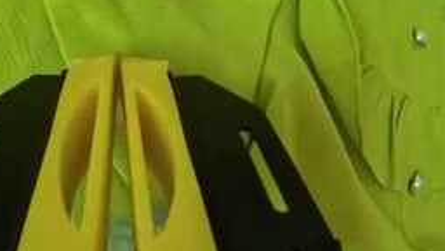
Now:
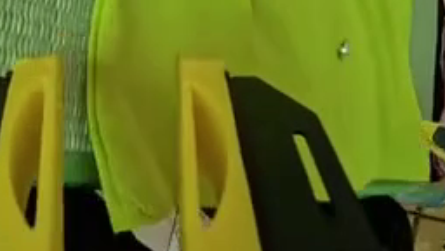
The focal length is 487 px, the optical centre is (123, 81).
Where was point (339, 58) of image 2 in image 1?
out of view
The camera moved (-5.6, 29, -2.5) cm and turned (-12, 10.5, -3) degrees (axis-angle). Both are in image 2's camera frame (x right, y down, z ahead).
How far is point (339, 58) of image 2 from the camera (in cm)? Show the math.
In image 1: out of view, so can't triangulate
Estimated depth ≈ 47.7 cm
